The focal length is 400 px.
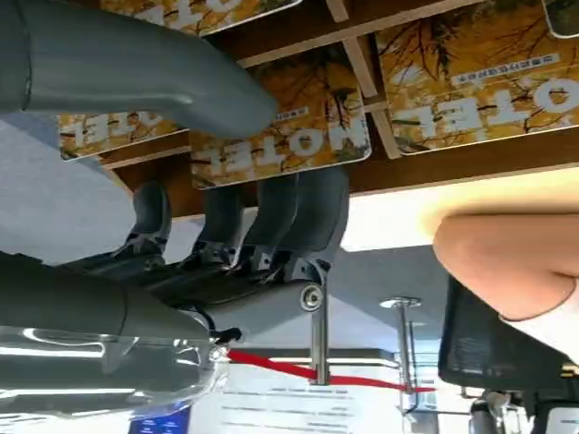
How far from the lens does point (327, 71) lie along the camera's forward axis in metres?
0.12

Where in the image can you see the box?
(477,150)

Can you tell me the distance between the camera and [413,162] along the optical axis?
134mm

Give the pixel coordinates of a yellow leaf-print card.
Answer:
[309,133]

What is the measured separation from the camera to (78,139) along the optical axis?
12.7 cm

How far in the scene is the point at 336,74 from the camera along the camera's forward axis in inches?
4.79

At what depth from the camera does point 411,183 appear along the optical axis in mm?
133

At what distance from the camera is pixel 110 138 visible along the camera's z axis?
4.86 inches

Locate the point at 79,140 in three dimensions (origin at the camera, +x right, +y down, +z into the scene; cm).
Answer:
(-6.9, -2.5, 12.7)

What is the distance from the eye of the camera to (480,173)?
0.417 ft

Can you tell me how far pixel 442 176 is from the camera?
13.0 cm
